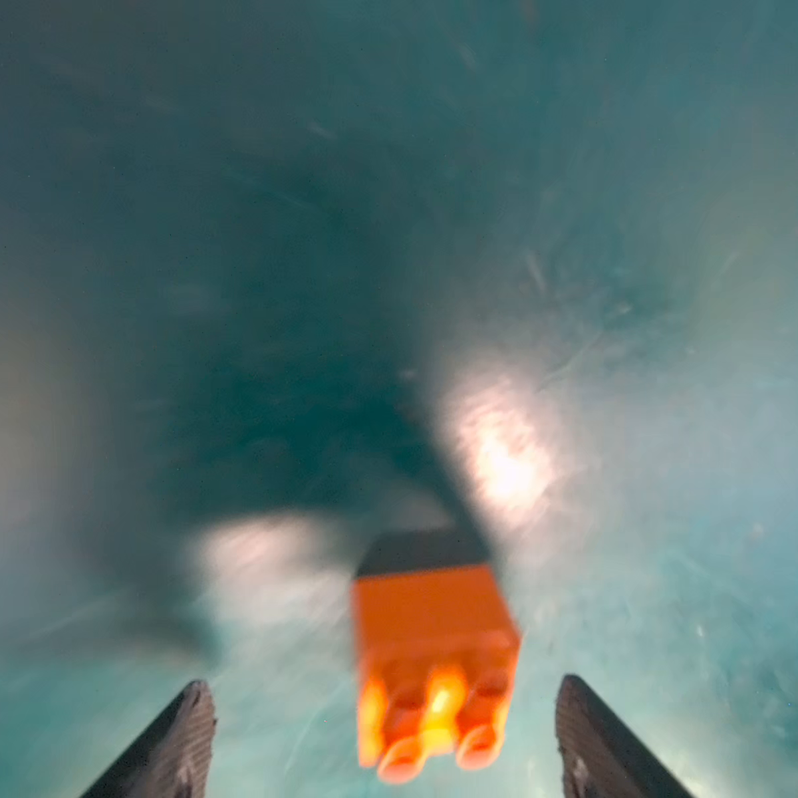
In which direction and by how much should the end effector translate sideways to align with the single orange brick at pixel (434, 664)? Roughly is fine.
Right by 0.01 m
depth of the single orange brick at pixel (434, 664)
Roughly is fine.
0.09 m
